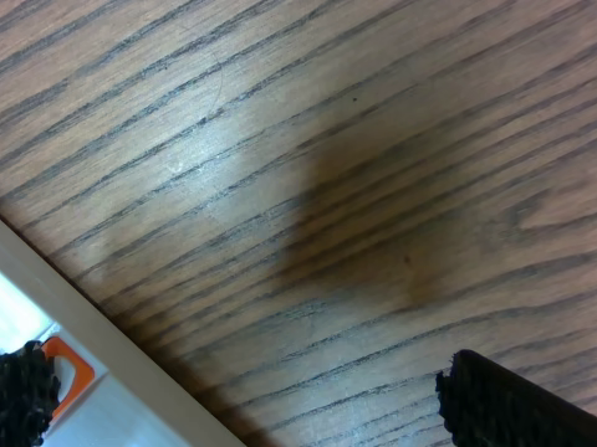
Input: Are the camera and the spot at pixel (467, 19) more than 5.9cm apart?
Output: Yes
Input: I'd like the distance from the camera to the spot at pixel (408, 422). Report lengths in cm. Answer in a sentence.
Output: From the viewpoint of this photo, the spot at pixel (408, 422) is 12.7cm away.
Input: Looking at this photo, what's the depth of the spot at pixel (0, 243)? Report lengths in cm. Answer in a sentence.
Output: The scene depth at the spot at pixel (0, 243) is 10.0cm.
